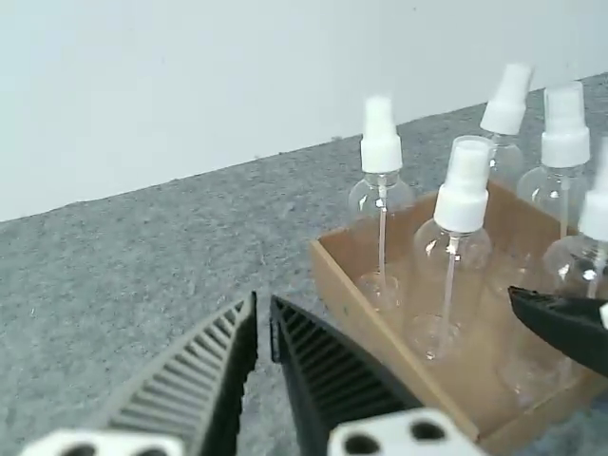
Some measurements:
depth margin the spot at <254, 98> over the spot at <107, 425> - 0.35 m
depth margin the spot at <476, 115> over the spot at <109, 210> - 0.07 m
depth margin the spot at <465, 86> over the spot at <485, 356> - 0.23 m
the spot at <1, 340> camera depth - 0.29 m
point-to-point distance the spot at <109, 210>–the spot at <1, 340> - 0.14 m
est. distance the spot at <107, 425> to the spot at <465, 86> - 0.50 m
